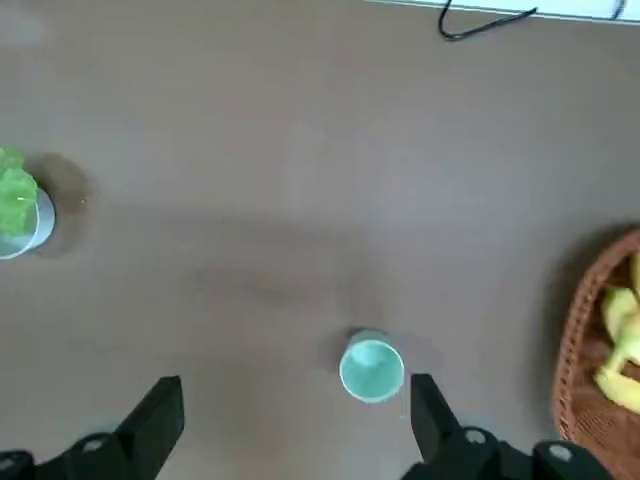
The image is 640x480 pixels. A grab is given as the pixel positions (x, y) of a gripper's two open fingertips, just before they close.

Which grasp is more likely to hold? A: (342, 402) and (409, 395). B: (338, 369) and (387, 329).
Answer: B

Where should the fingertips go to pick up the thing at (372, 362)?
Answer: [[338, 360], [402, 353]]

